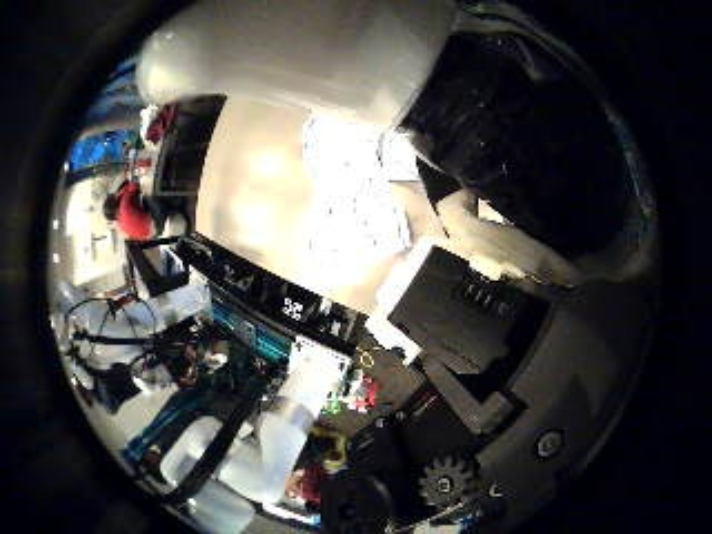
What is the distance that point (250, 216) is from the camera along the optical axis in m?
0.386

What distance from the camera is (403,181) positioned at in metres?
0.285

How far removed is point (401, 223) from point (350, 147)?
6.28 inches

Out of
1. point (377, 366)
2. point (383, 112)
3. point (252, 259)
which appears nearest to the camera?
point (383, 112)

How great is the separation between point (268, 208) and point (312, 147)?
185mm

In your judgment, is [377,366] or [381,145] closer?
[381,145]

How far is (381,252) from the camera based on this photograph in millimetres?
321

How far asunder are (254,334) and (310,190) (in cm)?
39.6

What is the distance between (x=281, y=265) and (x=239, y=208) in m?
0.209

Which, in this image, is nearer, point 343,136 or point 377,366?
point 343,136

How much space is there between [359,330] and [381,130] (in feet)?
3.818

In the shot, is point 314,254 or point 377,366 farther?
point 377,366

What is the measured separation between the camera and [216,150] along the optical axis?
1.236 feet

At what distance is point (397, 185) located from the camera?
0.960 ft

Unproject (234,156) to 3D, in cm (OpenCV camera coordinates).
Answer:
(-34.2, -30.6, 36.4)

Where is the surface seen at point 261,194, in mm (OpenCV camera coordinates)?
(-228, -169, 365)

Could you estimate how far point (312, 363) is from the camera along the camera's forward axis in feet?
1.074

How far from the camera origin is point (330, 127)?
0.234 meters

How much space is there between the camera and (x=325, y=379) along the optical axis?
1.011 ft

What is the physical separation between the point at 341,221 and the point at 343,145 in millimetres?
137

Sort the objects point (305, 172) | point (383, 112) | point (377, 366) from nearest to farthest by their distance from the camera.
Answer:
point (383, 112) < point (305, 172) < point (377, 366)

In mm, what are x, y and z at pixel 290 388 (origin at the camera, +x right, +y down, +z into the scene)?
(-122, 240, 263)

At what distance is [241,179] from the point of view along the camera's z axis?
37.2 cm
